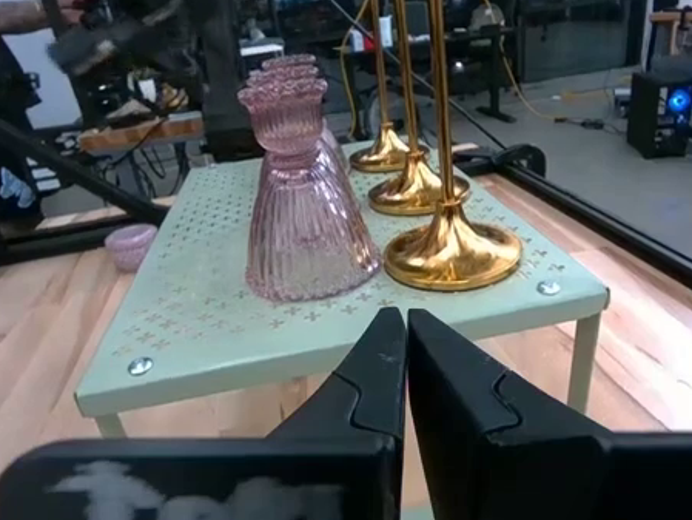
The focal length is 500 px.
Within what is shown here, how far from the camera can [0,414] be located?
15.84 inches

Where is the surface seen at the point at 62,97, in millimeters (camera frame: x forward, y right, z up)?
(1762, -984, 563)

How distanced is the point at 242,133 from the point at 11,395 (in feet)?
1.21

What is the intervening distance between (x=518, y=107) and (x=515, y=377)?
518.9 centimetres

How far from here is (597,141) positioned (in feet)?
11.63

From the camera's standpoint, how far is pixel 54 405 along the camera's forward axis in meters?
0.40

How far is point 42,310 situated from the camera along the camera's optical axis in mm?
551

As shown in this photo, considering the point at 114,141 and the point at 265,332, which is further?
the point at 114,141

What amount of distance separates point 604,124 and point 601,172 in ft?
3.77

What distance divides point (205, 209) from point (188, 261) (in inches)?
3.40

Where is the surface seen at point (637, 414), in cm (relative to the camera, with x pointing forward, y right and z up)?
(31.2, 18.6, -9.8)

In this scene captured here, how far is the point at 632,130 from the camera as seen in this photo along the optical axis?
327.1 centimetres

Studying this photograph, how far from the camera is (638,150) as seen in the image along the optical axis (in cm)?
324.7

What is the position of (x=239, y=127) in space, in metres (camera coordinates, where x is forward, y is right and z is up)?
(0.623, -0.131, 0.164)

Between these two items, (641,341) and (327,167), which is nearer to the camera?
(327,167)

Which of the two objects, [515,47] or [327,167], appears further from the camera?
[515,47]

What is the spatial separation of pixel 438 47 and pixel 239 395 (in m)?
0.28

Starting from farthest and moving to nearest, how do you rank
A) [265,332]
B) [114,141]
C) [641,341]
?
[114,141] → [641,341] → [265,332]

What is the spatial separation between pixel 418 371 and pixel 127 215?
72.3 cm

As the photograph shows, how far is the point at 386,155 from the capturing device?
0.40 metres

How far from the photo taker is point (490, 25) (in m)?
4.19

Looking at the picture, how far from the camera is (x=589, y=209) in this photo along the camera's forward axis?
569mm

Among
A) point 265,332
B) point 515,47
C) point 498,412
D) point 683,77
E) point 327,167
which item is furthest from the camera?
point 515,47
